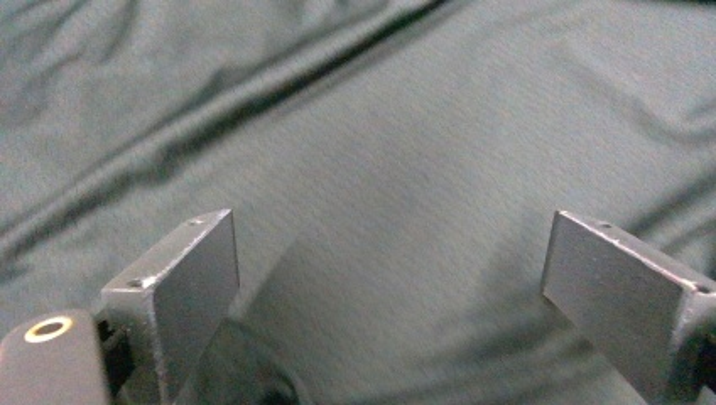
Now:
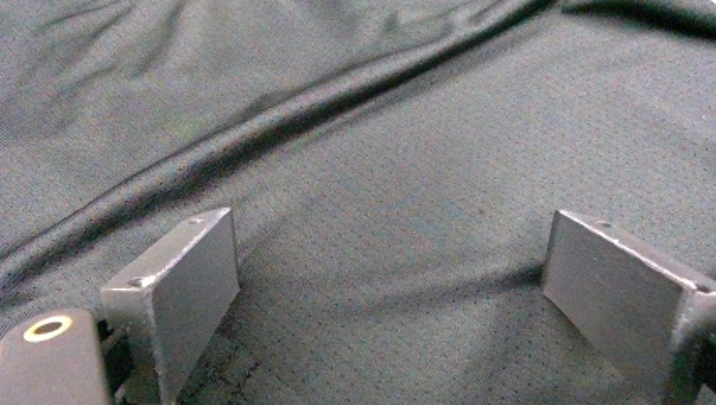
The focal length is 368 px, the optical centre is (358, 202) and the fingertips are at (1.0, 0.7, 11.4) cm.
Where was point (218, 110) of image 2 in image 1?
[184, 90]
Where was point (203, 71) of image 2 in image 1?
[166, 54]
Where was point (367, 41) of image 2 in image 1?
[319, 13]
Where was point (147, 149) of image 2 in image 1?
[119, 130]
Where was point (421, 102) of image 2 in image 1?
[374, 76]
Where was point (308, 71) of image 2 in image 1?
[265, 49]
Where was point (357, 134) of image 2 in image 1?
[318, 112]
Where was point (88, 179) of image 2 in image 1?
[67, 161]
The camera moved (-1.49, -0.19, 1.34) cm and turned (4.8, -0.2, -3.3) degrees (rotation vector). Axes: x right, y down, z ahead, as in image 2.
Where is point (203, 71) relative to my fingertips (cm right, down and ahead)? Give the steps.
Same point in image 1: (166, 54)
Lens distortion: small
Corrected for the turn = (166, 54) rotated by (-4.8, 0.2, 3.3) degrees = (181, 79)
Parallax in x = 181 - 203 = -22 px
Pixels from centre = 181 - 358 = -177 px
Depth = (focal length · move right - pixels from centre · move ahead) / parallax = (368 · (-1.49) - (-177) · 1.34) / (-22) = (-548.32 - (-237.18)) / (-22) = -311.14 / (-22) = 14.1 cm
Right of the camera = (x - centre x) · depth / focal length = (203 - 358) · 14.1 / 368 = -5.9 cm
Down from the camera = (y - centre y) · depth / focal length = (71 - 202) · 14.1 / 368 = -5.0 cm
From the fingertips = (right, down, depth) - fingertips = (-5.9, -5.0, 14.1) - (1.0, 0.7, 11.4) = (-6.9, -5.7, 2.7) cm
Would the fingertips close on that exact spot? no
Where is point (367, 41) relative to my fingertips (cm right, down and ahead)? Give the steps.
Same point in image 1: (319, 13)
Lens distortion: small
Corrected for the turn = (319, 13) rotated by (-4.8, 0.2, 3.3) degrees = (331, 49)
Parallax in x = 331 - 367 = -36 px
Pixels from centre = 331 - 358 = -27 px
Depth = (focal length · move right - pixels from centre · move ahead) / parallax = (368 · (-1.49) - (-27) · 1.34) / (-36) = (-548.32 - (-36.18)) / (-36) = -512.14 / (-36) = 14.2 cm
Right of the camera = (x - centre x) · depth / focal length = (367 - 358) · 14.2 / 368 = 0.3 cm
Down from the camera = (y - centre y) · depth / focal length = (41 - 202) · 14.2 / 368 = -6.2 cm
From the fingertips = (right, down, depth) - fingertips = (0.3, -6.2, 14.2) - (1.0, 0.7, 11.4) = (-0.7, -6.9, 2.8) cm
Would the fingertips close on that exact spot? no
